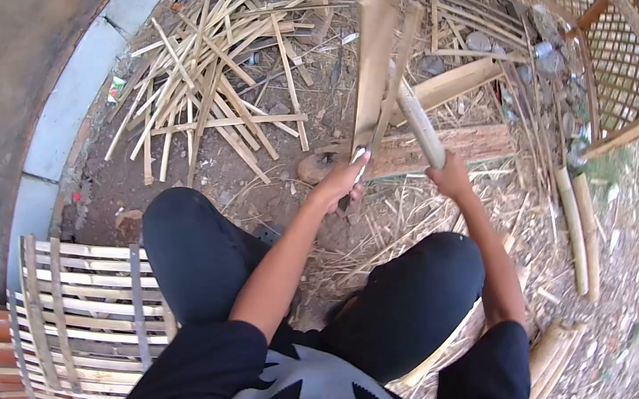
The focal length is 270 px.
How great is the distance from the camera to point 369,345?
0.38 m

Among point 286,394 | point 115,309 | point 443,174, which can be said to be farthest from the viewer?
point 115,309

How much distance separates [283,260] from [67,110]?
0.93 meters

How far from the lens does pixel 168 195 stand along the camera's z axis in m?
0.32

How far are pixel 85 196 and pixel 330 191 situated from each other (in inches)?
36.77

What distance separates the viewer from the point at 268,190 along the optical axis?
2.533ft

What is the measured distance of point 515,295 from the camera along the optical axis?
0.31 metres

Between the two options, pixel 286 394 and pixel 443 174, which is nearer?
pixel 286 394

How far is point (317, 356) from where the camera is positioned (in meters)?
0.41

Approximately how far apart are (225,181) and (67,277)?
600 millimetres

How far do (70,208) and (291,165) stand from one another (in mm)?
901

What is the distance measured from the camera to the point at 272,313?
36.0 centimetres

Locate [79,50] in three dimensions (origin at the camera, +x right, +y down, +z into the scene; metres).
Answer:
(-0.795, -0.498, 0.535)

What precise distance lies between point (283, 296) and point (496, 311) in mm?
333

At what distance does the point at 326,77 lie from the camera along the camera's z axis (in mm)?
809

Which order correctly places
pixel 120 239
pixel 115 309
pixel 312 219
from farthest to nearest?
pixel 120 239, pixel 115 309, pixel 312 219

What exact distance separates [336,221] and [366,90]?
41.6 centimetres

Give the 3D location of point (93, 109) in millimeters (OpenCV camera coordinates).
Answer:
(-852, -340, 730)

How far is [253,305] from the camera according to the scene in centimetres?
35.1

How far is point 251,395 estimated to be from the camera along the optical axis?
22.4 cm

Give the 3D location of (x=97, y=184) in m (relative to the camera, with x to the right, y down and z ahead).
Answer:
(-0.816, -0.049, 0.760)

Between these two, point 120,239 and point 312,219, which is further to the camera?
point 120,239

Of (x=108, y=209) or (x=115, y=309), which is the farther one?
(x=108, y=209)
